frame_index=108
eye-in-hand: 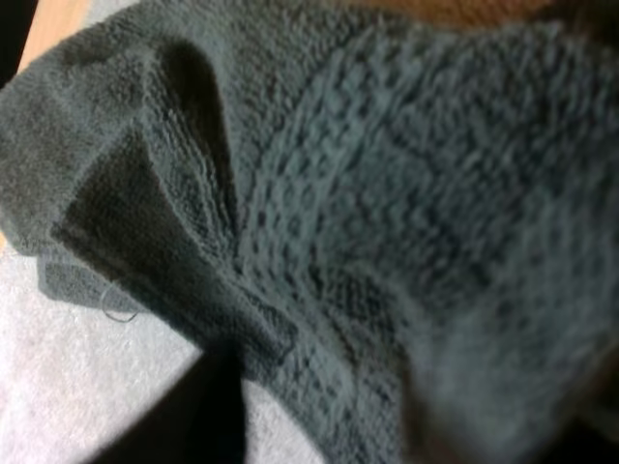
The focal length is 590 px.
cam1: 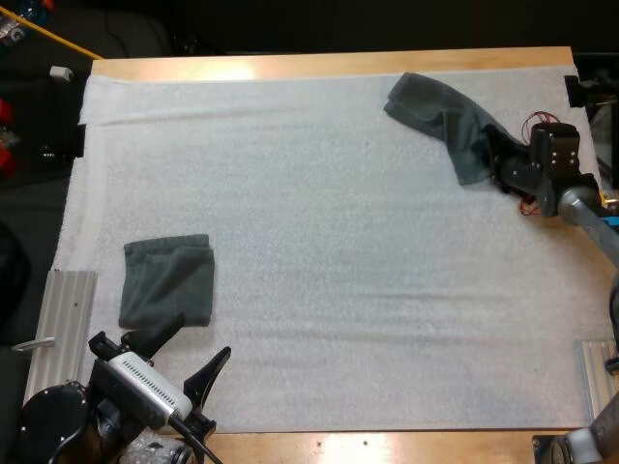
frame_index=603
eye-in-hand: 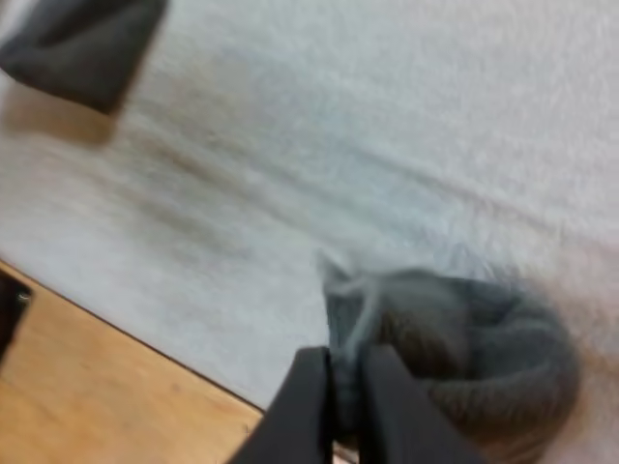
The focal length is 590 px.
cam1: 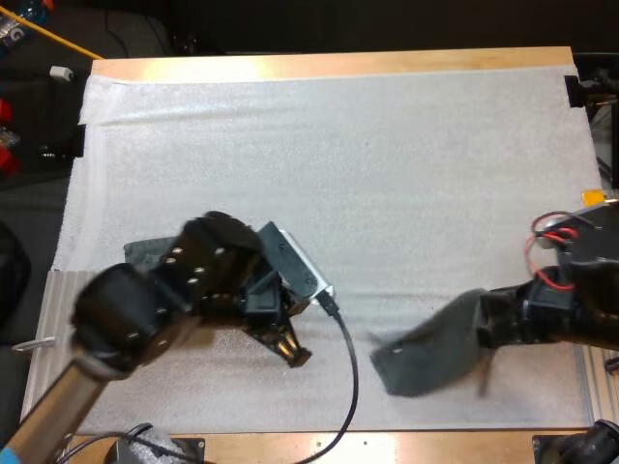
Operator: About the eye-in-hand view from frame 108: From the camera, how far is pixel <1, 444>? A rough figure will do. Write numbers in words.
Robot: sixteen inches
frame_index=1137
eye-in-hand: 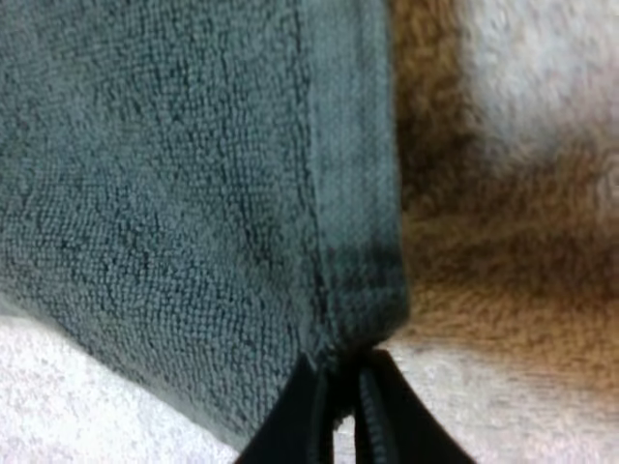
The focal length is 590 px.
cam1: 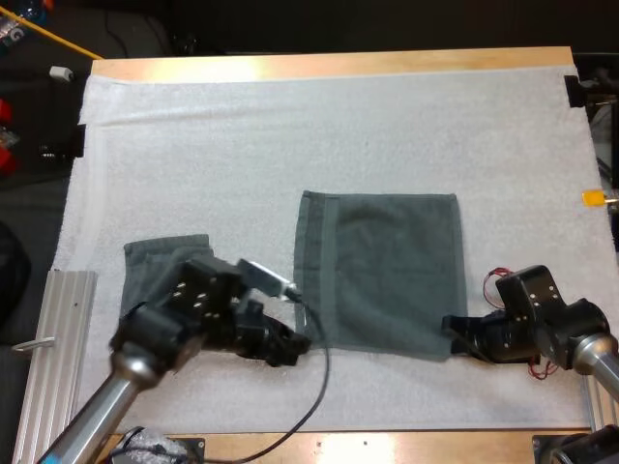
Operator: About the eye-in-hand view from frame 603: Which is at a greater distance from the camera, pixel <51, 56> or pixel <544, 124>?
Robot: pixel <51, 56>
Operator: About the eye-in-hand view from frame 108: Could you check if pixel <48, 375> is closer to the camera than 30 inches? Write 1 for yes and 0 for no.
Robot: 1
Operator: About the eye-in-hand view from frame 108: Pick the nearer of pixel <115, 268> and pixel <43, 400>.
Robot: pixel <115, 268>
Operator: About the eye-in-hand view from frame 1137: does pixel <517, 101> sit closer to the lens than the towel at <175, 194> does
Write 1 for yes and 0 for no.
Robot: 1
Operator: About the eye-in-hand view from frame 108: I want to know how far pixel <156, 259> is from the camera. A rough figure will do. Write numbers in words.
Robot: seven inches
